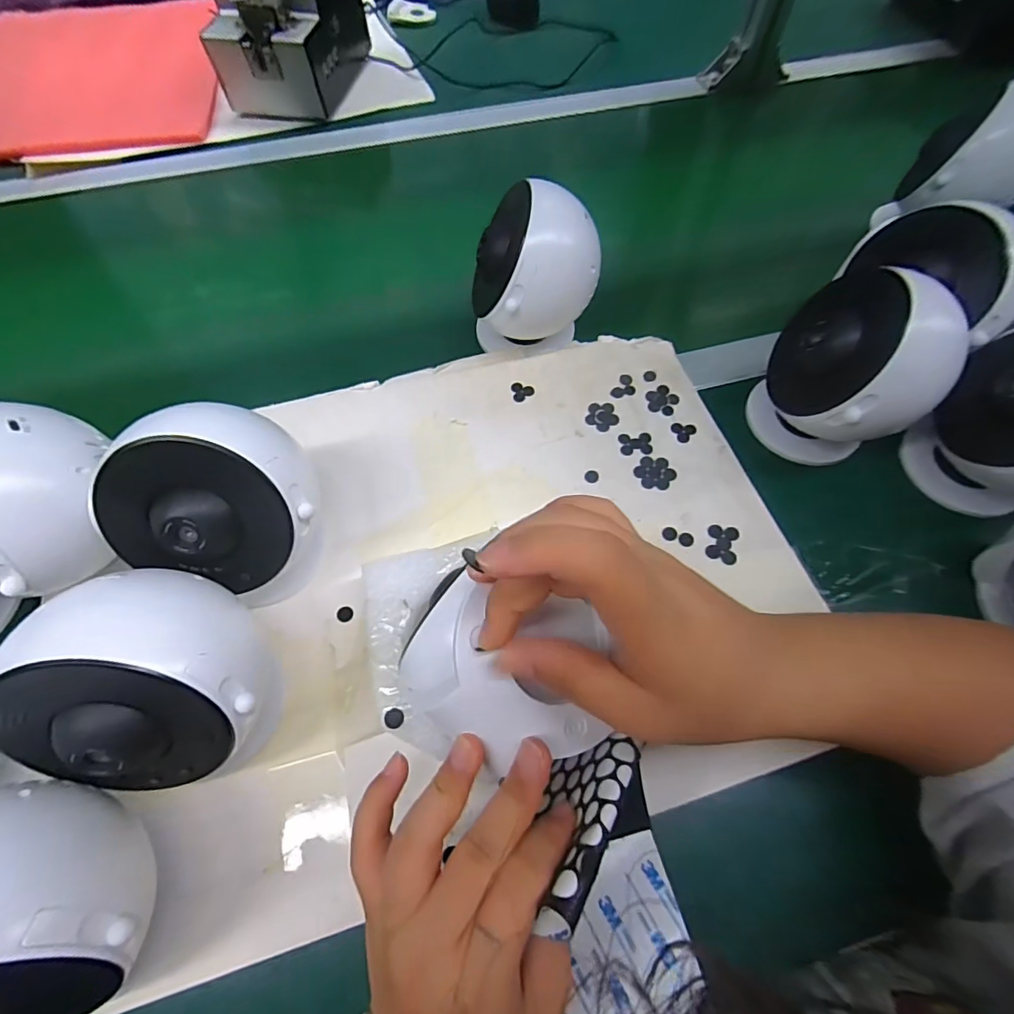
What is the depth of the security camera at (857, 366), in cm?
34.2
